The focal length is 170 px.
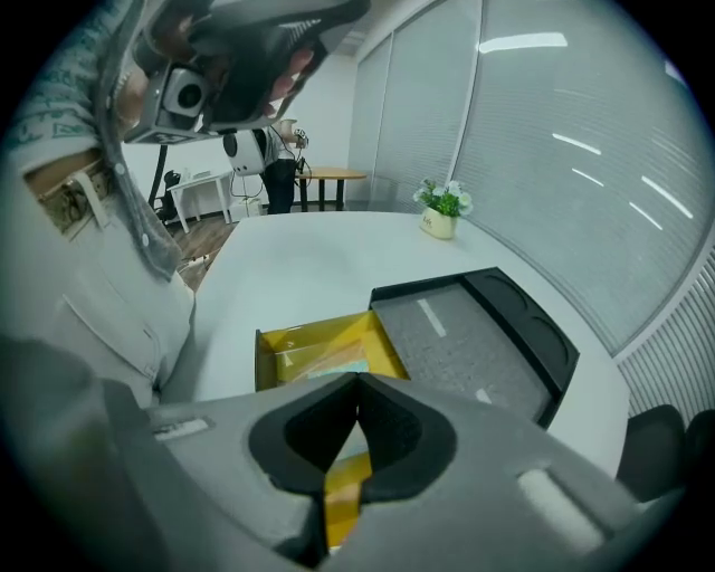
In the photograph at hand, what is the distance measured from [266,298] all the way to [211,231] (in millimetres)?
2542

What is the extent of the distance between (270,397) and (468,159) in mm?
1144

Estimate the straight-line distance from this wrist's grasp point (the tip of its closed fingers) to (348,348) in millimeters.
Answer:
96

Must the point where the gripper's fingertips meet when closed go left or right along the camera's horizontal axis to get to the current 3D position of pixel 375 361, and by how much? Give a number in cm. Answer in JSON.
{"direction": "right", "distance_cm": 2.8}

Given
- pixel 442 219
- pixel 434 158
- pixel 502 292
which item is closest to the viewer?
pixel 502 292

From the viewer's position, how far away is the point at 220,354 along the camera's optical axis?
17.1cm

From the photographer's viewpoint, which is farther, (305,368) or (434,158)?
(434,158)

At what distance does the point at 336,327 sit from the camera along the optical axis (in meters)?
0.188

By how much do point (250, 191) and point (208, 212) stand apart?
85.0cm

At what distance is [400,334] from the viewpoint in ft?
0.517

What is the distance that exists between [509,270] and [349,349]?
1.864 feet

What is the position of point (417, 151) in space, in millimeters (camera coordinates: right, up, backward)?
(434, 995, -999)

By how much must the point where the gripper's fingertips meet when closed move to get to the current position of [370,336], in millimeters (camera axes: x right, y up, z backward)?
(23, -11, -107)

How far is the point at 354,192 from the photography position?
234.9cm

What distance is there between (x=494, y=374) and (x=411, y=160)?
4.776ft

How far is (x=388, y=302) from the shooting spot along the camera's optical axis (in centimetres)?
18.7

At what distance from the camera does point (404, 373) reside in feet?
0.591

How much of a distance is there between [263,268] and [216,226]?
103.50 inches

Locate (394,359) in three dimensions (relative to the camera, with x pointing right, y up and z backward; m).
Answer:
(0.045, -0.087, -0.193)

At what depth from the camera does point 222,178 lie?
1.808m

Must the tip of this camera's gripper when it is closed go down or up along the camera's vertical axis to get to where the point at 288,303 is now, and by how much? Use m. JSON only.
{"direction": "up", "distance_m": 0.028}

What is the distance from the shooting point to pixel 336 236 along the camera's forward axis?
428 millimetres

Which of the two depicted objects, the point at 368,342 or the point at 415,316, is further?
the point at 368,342

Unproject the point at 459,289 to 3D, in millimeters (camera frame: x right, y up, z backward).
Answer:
(143, -4, -216)

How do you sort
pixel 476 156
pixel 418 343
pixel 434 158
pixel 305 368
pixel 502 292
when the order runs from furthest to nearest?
pixel 434 158
pixel 476 156
pixel 502 292
pixel 305 368
pixel 418 343

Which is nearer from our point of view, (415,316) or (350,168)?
(415,316)

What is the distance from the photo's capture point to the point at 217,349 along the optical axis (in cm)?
17.5
